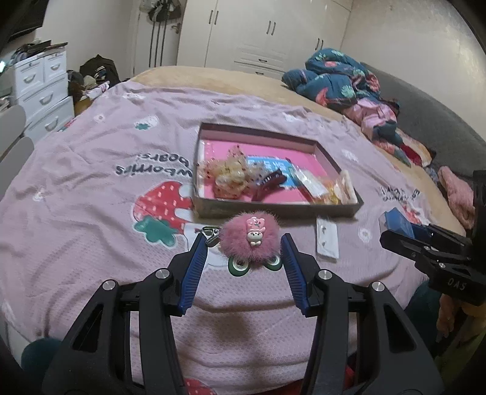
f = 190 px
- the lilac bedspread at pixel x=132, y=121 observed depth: 0.38 m
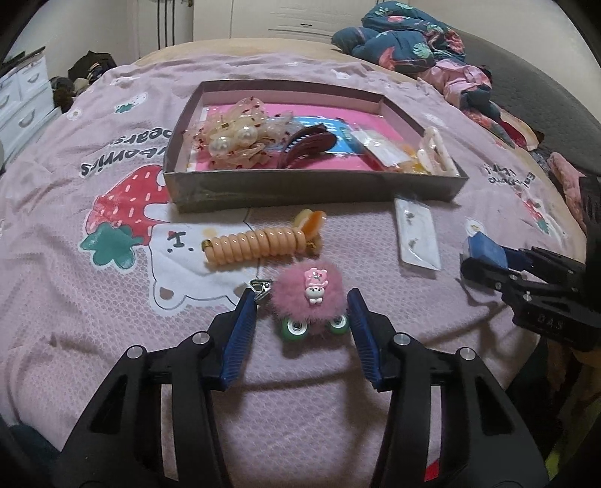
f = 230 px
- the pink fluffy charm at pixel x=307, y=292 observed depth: 0.10 m
